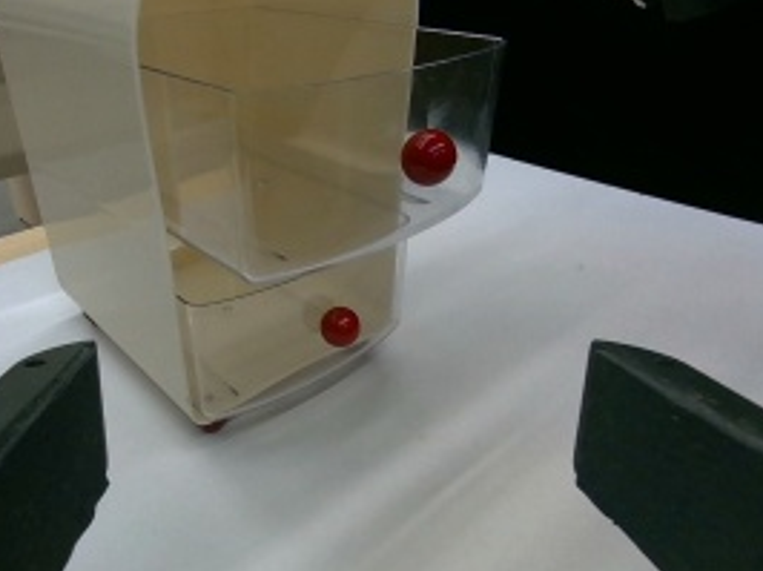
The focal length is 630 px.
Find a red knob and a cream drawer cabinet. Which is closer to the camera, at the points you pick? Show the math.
Red knob: pixel (428, 156), depth ~ 19.2 cm
Cream drawer cabinet: pixel (101, 170), depth ~ 24.5 cm
Comparison: 19.2 < 24.5
Answer: red knob
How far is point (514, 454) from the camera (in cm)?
27.9
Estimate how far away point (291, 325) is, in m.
0.264
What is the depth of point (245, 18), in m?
0.327
